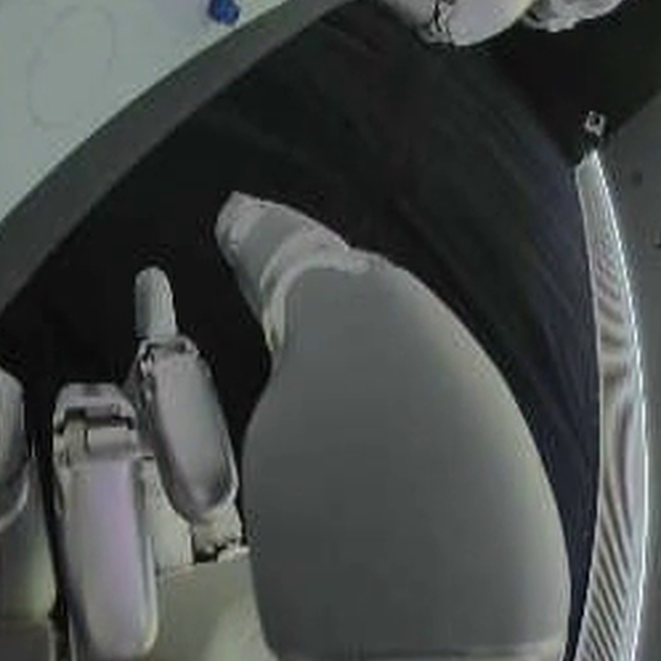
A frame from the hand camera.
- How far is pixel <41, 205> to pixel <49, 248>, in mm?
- 47 mm
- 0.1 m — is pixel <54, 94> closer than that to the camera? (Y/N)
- N
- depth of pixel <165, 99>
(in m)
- 0.281 m
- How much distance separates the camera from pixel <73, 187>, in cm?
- 21.9 cm
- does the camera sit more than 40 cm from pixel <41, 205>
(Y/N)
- N
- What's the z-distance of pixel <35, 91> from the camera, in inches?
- 4.9 in
